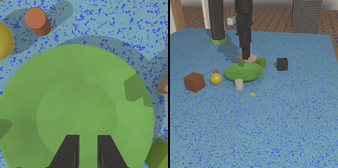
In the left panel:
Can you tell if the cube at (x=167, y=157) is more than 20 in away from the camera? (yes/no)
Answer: No.
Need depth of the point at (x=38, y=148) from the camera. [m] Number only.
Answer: 0.192
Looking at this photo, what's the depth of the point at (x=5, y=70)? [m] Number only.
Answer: 0.200
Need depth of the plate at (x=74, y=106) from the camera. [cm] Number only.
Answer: 19.6
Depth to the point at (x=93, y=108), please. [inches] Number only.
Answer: 7.7
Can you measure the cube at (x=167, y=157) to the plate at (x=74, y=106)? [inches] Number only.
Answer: 4.2
